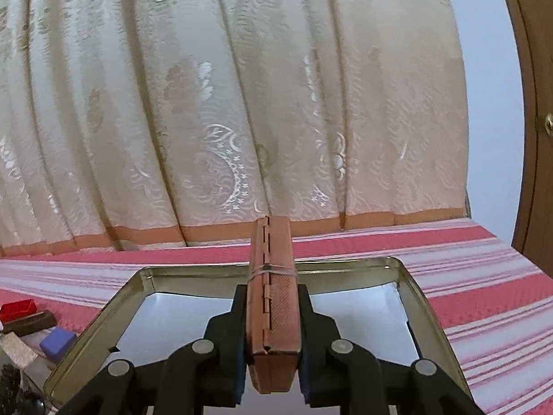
Operator: Find the true width of the thin brown hinged case at <271, 308>.
Robot: ~1.8 cm
Operator: Which is the far one, the thin brown hinged case at <271, 308> or the open tin box at <418, 293>?
Robot: the open tin box
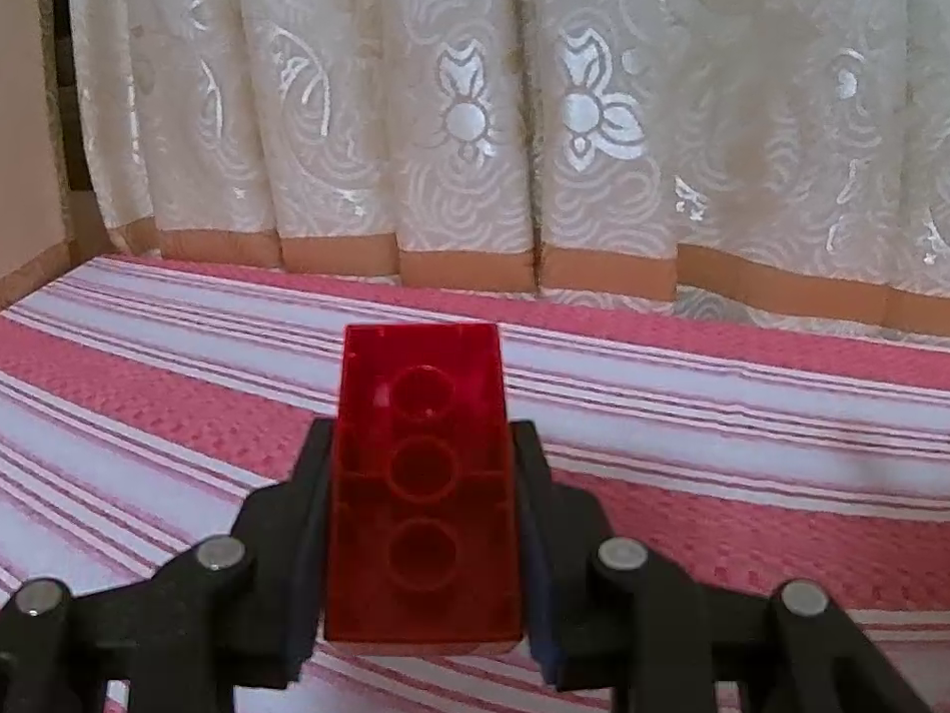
Operator: Find the true width of the translucent red toy brick at <422, 482>.
Robot: ~3.1 cm
Operator: Which is the far one, the translucent red toy brick at <422, 482> or the table at <38, 452>?
Robot: the table
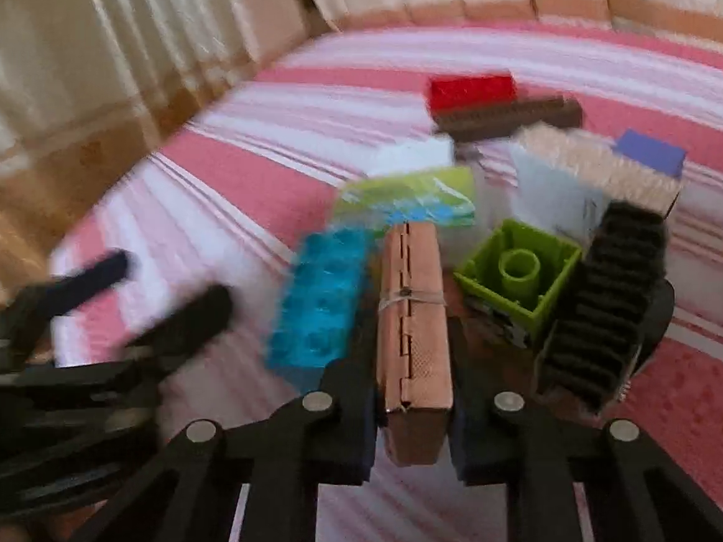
Operator: Find the true width of the copper-coloured hinged case at <413, 330>.
Robot: ~1.8 cm
Operator: Which is the far one, the green-and-white packet at <410, 196> or the red box at <469, 91>?
Robot: the red box
